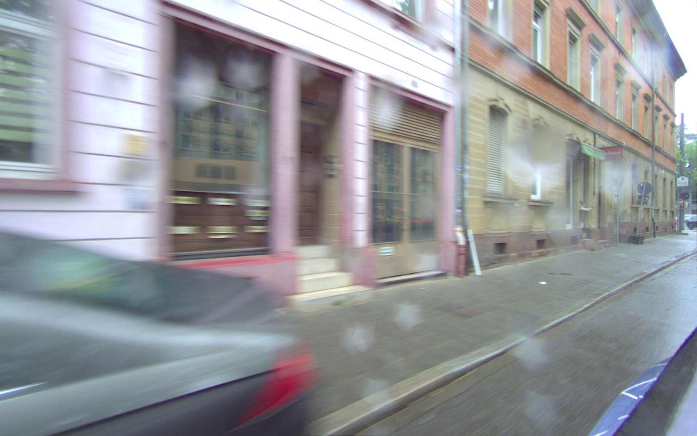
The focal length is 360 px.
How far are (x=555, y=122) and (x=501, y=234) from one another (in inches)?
194

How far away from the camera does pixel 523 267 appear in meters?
8.79

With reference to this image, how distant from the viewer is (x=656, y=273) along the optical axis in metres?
9.38

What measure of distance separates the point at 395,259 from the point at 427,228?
4.17 feet

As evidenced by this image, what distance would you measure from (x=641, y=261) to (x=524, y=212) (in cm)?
412

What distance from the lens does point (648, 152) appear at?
20.3 metres

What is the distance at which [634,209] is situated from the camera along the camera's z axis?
18109mm

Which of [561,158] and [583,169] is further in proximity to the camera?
[583,169]

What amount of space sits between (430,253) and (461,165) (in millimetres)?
1966

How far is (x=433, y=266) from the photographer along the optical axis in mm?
7510

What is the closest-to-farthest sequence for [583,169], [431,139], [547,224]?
[431,139], [547,224], [583,169]

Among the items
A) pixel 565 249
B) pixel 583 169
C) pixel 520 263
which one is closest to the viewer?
pixel 520 263

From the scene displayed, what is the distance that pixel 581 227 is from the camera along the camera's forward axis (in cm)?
1311

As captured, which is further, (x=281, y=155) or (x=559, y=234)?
(x=559, y=234)

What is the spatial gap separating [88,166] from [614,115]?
19141 millimetres

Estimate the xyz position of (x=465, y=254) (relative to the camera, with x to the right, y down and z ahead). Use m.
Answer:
(2.57, 0.83, 7.60)

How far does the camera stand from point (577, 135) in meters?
12.6

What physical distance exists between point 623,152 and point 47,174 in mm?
20800

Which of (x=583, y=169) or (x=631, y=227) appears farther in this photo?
(x=631, y=227)

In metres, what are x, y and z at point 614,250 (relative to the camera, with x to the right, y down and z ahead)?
(9.74, 1.26, 12.95)

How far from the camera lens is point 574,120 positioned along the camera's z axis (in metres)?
12.6

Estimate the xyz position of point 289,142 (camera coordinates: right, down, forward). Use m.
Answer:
(-0.88, -1.12, 5.88)

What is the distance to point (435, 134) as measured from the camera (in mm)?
7503
